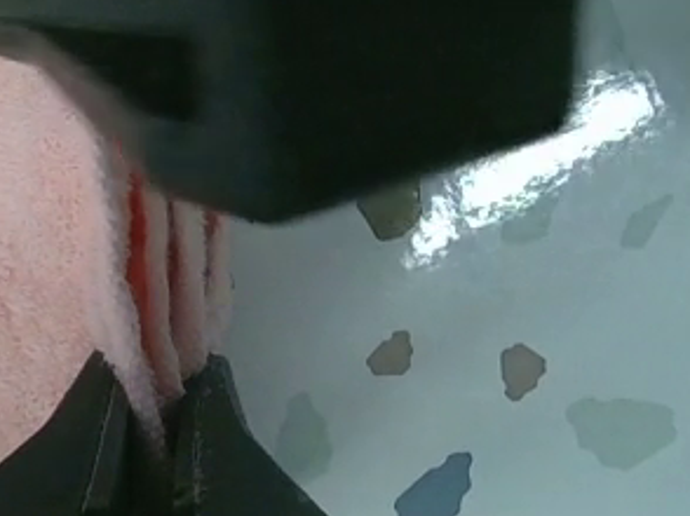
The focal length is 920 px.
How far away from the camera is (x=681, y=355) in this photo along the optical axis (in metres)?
0.18

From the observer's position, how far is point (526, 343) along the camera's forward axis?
0.592 feet

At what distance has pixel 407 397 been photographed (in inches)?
7.17

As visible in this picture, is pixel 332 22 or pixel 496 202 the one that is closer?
pixel 332 22

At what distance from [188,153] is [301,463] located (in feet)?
0.48

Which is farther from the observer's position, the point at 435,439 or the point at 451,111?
the point at 435,439

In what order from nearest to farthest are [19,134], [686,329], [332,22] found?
[332,22], [19,134], [686,329]

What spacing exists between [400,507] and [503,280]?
0.166ft

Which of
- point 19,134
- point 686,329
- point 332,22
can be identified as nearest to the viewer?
point 332,22

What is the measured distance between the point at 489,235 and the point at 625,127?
0.03 metres

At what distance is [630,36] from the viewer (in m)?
0.17

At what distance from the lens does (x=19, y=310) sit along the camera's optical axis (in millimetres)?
171

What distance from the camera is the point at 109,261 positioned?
0.12 metres

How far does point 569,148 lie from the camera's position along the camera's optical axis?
0.561 ft

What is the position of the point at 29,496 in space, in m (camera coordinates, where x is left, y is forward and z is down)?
(0.030, 0.085, 0.023)

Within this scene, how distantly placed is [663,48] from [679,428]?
0.07 metres

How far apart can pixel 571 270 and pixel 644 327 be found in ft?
0.06

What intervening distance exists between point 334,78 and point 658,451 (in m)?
0.17

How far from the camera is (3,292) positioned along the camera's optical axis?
170 millimetres

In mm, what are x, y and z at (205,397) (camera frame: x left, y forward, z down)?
(18, 118, 18)

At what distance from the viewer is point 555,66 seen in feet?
0.14

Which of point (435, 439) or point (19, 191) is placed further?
point (435, 439)

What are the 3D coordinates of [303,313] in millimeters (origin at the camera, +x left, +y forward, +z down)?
(8, 177, 10)
